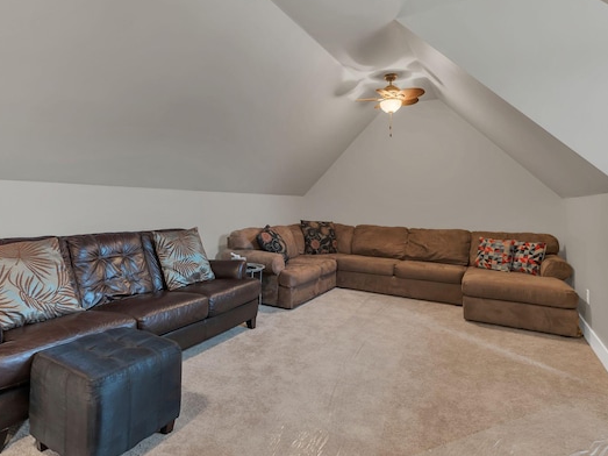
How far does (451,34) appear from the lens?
2.64 m

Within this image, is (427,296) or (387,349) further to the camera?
(427,296)

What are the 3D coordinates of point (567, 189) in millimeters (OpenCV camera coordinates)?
(2726, -408, 3966)

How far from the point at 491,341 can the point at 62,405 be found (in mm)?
3304

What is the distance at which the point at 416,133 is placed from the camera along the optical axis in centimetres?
564

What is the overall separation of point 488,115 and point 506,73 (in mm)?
1190

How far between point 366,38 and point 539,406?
302 centimetres

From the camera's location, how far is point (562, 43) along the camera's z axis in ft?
7.59

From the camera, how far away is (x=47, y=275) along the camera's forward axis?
7.43 ft

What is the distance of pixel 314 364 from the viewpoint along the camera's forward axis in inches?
109

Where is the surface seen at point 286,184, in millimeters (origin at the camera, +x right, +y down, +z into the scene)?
(-286, -694, 5763)

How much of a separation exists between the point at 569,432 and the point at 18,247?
339 cm

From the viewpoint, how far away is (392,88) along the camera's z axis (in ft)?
12.7

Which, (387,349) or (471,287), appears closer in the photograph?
(387,349)

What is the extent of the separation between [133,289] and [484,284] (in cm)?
334

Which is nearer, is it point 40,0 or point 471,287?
point 40,0

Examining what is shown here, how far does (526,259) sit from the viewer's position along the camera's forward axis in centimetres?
441

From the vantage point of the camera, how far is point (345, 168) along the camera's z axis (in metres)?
6.23

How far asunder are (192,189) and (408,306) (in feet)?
9.57

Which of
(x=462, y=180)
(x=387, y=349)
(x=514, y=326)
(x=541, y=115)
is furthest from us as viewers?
(x=462, y=180)

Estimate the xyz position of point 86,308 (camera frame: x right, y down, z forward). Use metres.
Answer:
(-1.58, 0.59, 2.57)

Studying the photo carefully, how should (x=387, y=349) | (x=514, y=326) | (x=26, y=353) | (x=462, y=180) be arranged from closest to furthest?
(x=26, y=353) < (x=387, y=349) < (x=514, y=326) < (x=462, y=180)

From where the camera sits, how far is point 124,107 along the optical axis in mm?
2678
